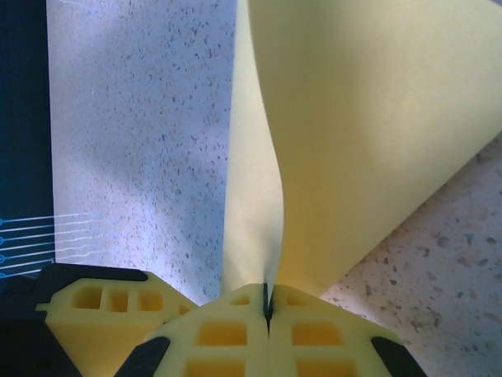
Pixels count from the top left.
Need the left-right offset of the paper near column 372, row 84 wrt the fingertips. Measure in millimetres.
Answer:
My estimate is 27 millimetres to the right.
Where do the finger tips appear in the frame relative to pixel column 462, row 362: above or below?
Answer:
The finger tips appear above pixel column 462, row 362 in the frame.
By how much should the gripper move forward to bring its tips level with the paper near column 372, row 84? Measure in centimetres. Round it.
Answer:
2 centimetres from the fingertips.
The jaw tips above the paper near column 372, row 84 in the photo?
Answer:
No.
